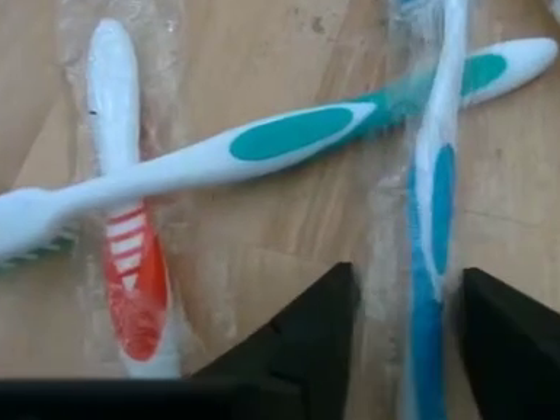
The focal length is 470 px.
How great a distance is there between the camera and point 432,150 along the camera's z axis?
0.285ft

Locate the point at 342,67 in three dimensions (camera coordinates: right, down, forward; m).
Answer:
(0.014, -0.032, 0.103)

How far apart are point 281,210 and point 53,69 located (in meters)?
0.06

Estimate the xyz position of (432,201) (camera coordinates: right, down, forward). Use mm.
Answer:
(29, -2, 85)

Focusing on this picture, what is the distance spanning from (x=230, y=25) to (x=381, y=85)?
0.121 ft

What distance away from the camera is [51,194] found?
3.65 inches

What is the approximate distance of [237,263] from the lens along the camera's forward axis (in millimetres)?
97

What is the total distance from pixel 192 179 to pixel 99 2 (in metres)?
0.05

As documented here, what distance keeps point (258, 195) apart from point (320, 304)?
2.9cm

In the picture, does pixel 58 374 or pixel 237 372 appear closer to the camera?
pixel 237 372

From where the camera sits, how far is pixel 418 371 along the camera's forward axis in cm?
8.4

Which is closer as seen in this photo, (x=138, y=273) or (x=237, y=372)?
(x=237, y=372)

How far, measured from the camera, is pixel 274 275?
95mm

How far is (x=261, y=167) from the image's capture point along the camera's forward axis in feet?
0.30

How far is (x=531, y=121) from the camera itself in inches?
3.69

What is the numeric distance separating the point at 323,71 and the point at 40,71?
0.199ft

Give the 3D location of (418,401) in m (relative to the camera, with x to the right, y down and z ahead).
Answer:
(0.025, 0.035, 0.083)

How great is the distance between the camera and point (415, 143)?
0.09 meters

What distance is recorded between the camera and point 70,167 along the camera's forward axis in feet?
0.34

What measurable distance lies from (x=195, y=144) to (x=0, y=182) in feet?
0.14
